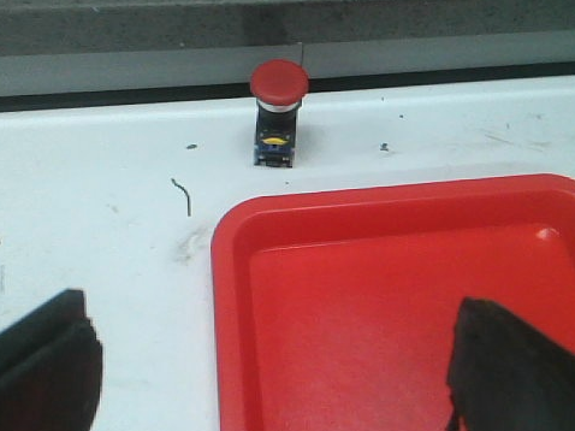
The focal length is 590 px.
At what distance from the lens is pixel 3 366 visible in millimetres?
78

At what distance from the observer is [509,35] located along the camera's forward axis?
1.492 ft

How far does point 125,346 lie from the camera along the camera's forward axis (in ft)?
1.184

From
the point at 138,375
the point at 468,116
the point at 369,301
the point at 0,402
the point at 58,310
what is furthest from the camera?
the point at 468,116

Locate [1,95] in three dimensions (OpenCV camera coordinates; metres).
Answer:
(-0.219, -0.092, 0.453)

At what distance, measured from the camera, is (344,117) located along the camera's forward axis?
1.535ft

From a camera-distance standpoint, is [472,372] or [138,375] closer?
[472,372]

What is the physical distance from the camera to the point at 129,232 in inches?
15.89

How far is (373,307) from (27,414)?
31.5cm

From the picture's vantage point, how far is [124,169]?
432 millimetres

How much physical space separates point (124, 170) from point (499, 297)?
275 mm

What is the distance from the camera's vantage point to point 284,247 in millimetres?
401

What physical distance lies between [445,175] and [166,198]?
0.205 metres

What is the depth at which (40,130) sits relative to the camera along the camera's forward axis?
17.64 inches

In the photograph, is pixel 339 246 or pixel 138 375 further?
pixel 339 246

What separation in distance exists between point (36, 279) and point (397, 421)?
241mm

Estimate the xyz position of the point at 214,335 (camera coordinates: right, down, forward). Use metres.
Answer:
(-0.042, 0.069, 0.343)

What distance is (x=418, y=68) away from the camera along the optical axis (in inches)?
18.96

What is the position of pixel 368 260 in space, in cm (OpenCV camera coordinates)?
(5.5, 3.0, 39.9)

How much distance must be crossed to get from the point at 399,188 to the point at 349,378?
12.8 cm

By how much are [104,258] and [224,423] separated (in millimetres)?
143

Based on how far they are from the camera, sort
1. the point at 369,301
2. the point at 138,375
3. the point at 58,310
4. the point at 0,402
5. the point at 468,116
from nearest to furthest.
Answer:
the point at 0,402, the point at 58,310, the point at 138,375, the point at 369,301, the point at 468,116

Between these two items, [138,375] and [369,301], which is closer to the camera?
[138,375]
